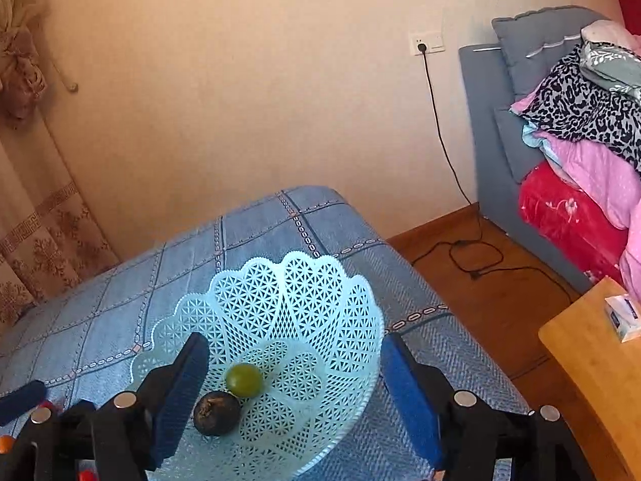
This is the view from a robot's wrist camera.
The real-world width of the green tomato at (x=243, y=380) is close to 3.0 centimetres.
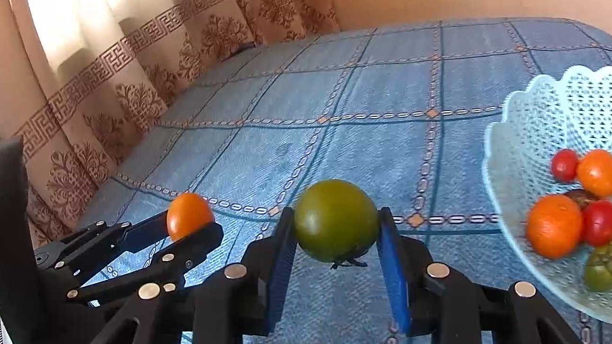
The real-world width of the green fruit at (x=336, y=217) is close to 3.2 centimetres.
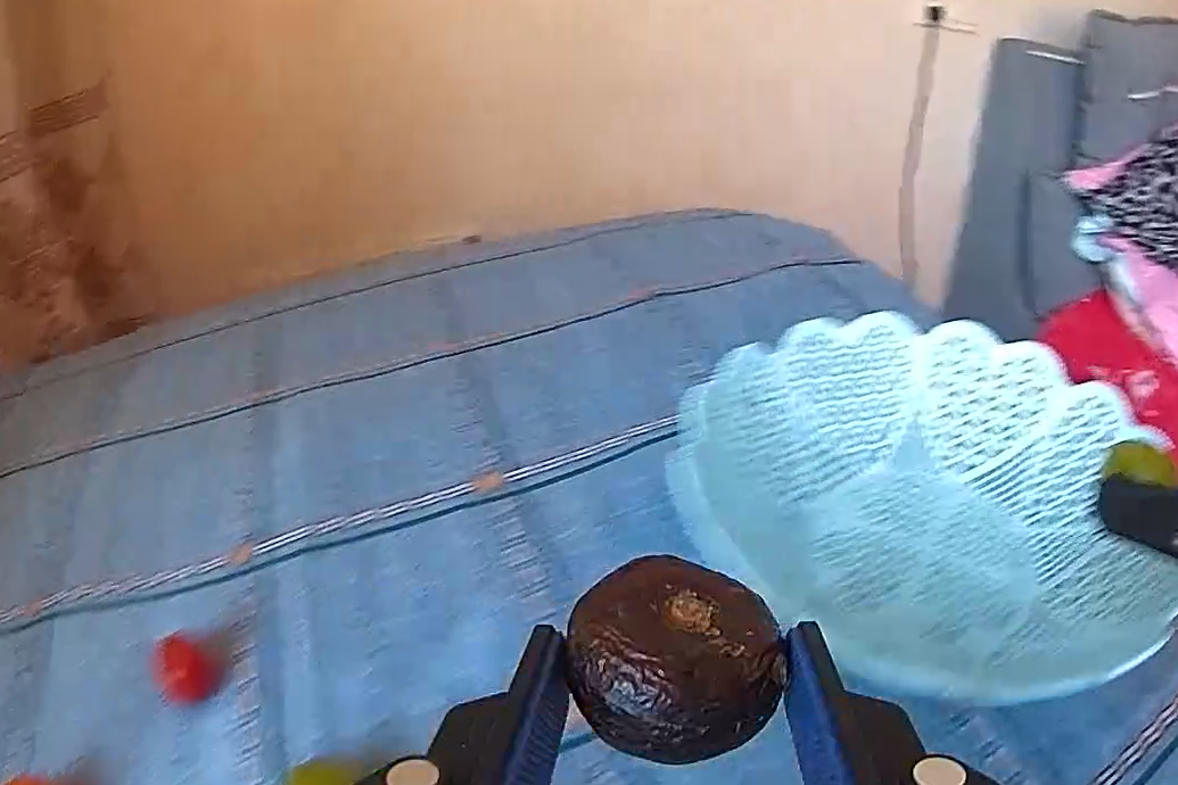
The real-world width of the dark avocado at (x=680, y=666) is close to 3.8 centimetres.
